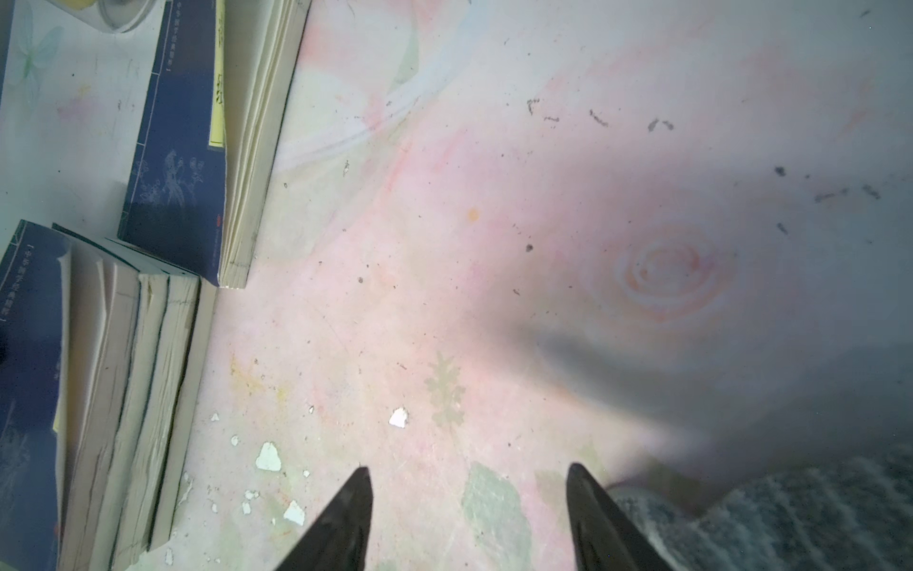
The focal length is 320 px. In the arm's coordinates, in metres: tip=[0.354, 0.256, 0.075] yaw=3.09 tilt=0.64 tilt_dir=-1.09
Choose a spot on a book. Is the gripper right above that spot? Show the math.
Book: pixel (220, 82)
Going straight down, the gripper lands at: (502, 415)
Gap right in the image ≈ -0.172 m
Gap up in the image ≈ 0.176 m
Image right, in the arm's axes = (cos(yaw), sin(yaw)) = (cos(3.09), sin(3.09)) = (-0.999, 0.052)
Image up, in the arm's axes = (-sin(yaw), cos(yaw)) = (-0.052, -0.999)
Move = gap right × image right + gap up × image up = -0.172 × (-0.999, 0.052) + 0.176 × (-0.052, -0.999) = (0.163, -0.185) m
New position = tip + move = (0.354, 0.256) + (0.163, -0.185) = (0.517, 0.071) m
Length of the move = √(0.163² + (-0.185)²) = 0.247 m
Lined up (within 0.02 m)? 0.247 ≥ 0.02, so no
